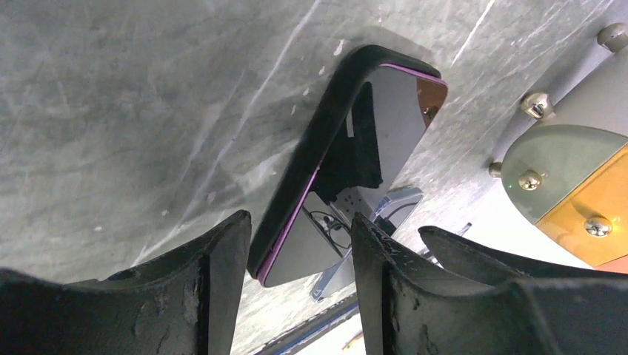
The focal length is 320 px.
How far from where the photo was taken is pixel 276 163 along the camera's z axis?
15.2cm

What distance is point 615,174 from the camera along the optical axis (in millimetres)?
291

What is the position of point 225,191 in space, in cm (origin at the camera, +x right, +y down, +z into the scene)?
(-3.9, 0.6, 14.3)

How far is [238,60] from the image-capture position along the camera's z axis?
0.104 m

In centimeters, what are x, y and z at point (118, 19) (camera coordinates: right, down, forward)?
(-4.7, -3.9, 7.7)

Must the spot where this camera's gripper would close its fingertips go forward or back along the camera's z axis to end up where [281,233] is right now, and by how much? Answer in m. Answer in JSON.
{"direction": "forward", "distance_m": 0.023}

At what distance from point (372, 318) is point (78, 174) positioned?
3.90 inches

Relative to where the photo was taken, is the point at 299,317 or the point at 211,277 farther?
the point at 299,317

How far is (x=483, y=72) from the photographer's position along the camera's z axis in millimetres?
231

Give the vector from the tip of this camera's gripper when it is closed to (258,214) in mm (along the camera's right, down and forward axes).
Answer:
(-24, 2, 23)

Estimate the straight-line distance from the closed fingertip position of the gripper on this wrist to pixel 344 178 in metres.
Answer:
0.035

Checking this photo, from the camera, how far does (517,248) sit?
0.762 m

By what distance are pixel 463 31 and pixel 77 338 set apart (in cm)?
20.6

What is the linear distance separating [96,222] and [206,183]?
4.1 cm

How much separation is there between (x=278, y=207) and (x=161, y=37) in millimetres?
101

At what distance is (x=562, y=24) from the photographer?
0.874 feet

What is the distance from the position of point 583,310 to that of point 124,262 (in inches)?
5.85

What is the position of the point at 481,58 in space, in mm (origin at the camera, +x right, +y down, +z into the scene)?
(114, -82, 214)

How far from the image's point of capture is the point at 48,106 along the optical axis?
0.261ft

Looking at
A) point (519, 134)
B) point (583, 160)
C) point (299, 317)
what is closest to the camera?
point (583, 160)

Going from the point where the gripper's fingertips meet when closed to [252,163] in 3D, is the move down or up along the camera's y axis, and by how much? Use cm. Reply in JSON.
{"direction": "up", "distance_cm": 2.5}

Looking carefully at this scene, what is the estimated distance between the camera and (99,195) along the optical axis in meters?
0.105

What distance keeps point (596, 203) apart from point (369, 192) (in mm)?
293

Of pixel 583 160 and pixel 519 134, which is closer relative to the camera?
pixel 583 160

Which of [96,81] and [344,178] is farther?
[344,178]

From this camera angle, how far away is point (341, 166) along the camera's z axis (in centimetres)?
15.9

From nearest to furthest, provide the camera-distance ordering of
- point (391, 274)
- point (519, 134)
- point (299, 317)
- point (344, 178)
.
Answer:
point (391, 274)
point (344, 178)
point (299, 317)
point (519, 134)
